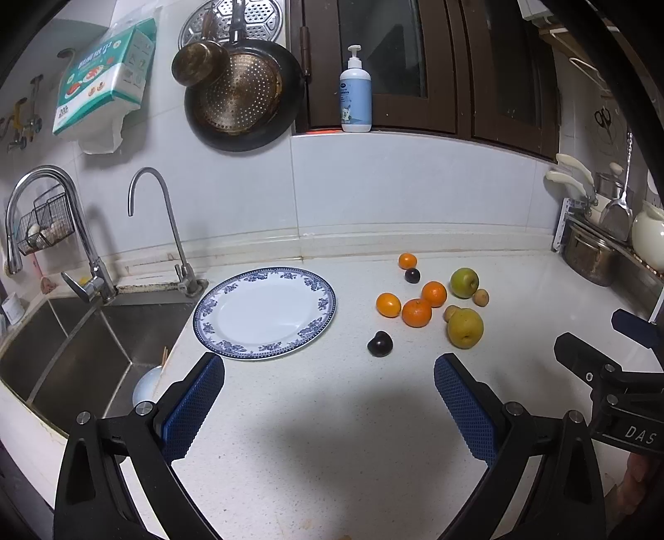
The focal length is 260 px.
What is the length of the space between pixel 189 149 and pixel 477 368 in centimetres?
59.6

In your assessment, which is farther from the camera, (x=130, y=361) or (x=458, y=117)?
(x=130, y=361)

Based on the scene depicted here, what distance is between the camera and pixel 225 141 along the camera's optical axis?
1.235 feet

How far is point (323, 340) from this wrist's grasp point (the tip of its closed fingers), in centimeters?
19.5

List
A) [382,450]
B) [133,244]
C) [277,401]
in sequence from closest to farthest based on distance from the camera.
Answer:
[382,450]
[277,401]
[133,244]

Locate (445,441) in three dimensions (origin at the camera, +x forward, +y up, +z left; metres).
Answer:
(0.189, -0.151, -0.111)

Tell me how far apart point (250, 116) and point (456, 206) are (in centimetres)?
44.7

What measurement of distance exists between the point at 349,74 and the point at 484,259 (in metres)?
0.473

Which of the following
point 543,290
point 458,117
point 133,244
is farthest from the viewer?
point 133,244

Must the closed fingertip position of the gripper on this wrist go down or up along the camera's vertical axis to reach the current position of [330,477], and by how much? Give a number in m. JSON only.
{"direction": "down", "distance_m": 0.132}

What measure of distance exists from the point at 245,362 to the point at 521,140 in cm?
78.7

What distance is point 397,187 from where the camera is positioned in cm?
46.6

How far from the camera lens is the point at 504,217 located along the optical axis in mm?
501

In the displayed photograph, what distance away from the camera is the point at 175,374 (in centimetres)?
26.8

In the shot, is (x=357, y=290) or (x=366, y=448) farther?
(x=357, y=290)

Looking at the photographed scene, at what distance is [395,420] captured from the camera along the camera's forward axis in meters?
0.217

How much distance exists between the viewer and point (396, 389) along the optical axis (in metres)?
0.250

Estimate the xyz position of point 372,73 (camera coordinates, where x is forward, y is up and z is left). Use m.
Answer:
(0.399, 0.439, -0.091)

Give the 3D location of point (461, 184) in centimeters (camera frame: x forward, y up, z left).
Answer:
(46.2, 20.7, -28.2)

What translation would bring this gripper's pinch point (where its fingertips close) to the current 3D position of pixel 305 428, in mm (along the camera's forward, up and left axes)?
(86, -106, 22)

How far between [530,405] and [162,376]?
1.481ft

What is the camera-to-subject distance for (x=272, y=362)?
29.1 cm

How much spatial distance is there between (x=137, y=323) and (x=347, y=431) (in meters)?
0.517

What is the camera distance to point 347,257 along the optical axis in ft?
1.698

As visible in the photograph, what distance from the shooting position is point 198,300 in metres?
0.438

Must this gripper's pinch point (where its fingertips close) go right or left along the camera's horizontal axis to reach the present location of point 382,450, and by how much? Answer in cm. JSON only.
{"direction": "right", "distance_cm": 4.9}

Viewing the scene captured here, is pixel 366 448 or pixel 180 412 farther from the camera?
pixel 366 448
